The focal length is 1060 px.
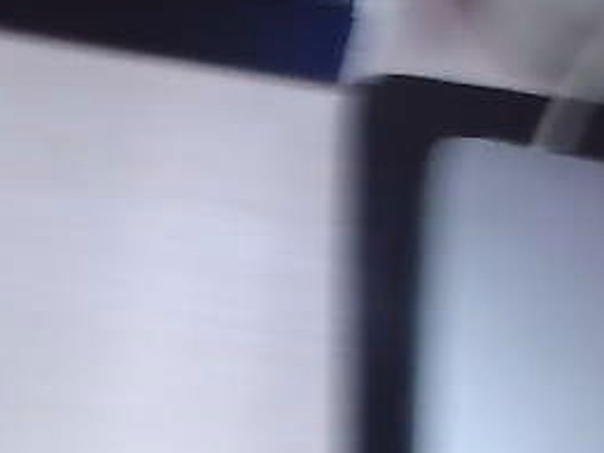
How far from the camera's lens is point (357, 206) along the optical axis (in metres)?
0.287

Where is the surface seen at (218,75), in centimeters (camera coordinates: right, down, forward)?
(-2.4, -4.3, 30.8)

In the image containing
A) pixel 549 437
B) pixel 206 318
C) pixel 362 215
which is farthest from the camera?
pixel 362 215

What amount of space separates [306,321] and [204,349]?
0.027m

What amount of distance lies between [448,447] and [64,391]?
85mm

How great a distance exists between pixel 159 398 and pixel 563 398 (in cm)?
8.7

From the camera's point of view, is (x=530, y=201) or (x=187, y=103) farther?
(x=187, y=103)

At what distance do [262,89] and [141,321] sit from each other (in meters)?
0.087

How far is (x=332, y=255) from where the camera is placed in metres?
0.278

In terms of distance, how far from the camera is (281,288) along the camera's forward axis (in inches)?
10.52

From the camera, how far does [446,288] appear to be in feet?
0.803

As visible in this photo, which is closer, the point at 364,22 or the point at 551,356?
the point at 551,356

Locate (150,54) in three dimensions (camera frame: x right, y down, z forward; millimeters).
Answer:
(-44, -50, 307)

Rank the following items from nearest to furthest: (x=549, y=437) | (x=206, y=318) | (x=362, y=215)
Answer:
(x=549, y=437) < (x=206, y=318) < (x=362, y=215)

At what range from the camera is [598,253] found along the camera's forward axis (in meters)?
0.259

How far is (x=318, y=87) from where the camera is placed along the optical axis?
314 millimetres

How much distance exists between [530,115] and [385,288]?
0.083m

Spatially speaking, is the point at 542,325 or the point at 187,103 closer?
the point at 542,325

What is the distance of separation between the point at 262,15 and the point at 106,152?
58 millimetres

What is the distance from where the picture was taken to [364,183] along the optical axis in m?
0.290

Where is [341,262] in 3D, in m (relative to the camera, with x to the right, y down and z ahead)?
(0.010, 0.009, 0.277)

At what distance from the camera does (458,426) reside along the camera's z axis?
22.4cm

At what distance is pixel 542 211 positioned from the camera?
26.4 cm
